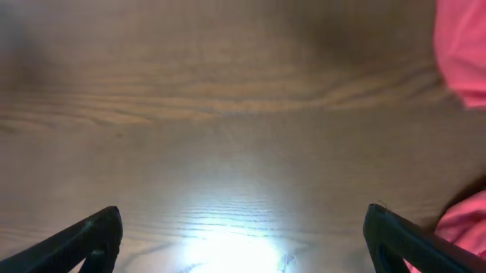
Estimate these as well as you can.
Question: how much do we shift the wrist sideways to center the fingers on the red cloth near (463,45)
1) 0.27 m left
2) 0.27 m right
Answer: 2

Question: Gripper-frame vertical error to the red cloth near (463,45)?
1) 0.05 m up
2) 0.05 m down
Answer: 1

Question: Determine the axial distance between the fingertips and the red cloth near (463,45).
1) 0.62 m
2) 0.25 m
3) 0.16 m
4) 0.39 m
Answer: 2

